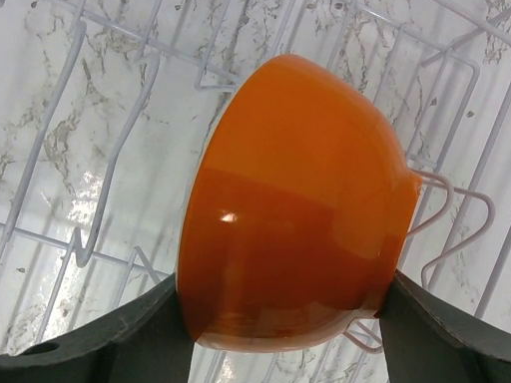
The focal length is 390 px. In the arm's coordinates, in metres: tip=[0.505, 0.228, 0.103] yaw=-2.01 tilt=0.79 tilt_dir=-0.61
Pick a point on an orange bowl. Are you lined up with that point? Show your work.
Orange bowl: at (304, 197)
Where the gripper would land if lowered straight down: (287, 273)
Error right in the picture: about 0.000 m
Error up in the picture: about 0.030 m
Picture right, in the arm's axes = (cos(yaw), sin(yaw)) = (cos(-2.01), sin(-2.01)) = (-0.425, -0.905)
Picture up, in the arm's axes = (-sin(yaw), cos(yaw)) = (0.905, -0.425)
Move = error right * picture right + error up * picture up = 0.000 * (-0.425, -0.905) + 0.030 * (0.905, -0.425) = (0.027, -0.013) m
New position = tip + move = (0.505, 0.228) + (0.027, -0.013) = (0.532, 0.215) m
Length of the move = sqrt(0.027^2 + (-0.013)^2) = 0.030 m
Lined up (within 0.02 m)? 0.030 >= 0.02, so no
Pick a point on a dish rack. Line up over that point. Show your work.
Dish rack: at (315, 19)
Where the gripper would land if lowered straight down: (287, 273)
Error right in the picture: about 0.032 m
Error up in the picture: about 0.128 m
Picture right, in the arm's axes = (cos(yaw), sin(yaw)) = (cos(-2.01), sin(-2.01)) = (-0.425, -0.905)
Picture up, in the arm's axes = (-sin(yaw), cos(yaw)) = (0.905, -0.425)
Move = error right * picture right + error up * picture up = 0.032 * (-0.425, -0.905) + 0.128 * (0.905, -0.425) = (0.102, -0.083) m
New position = tip + move = (0.505, 0.228) + (0.102, -0.083) = (0.607, 0.145) m
Length of the move = sqrt(0.102^2 + (-0.083)^2) = 0.132 m
Lined up before the move (within 0.02 m)? 0.132 >= 0.02, so no
